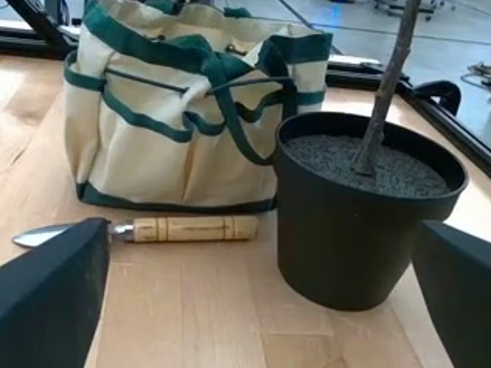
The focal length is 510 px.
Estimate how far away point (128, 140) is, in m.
0.347
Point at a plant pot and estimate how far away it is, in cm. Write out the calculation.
Position in the image: (362, 210)
Edges: (278, 211), (451, 211)
Apparent span = 451 − 278 = 173 px
Real span ≈ 10.0 cm
Depth = focal length × real span ÷ apparent span = 510 × 10.0 ÷ 173 = 29.5 cm
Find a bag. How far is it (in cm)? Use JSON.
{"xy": [176, 114], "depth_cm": 33.4}
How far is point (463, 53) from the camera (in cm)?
388.7
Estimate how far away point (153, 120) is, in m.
0.338
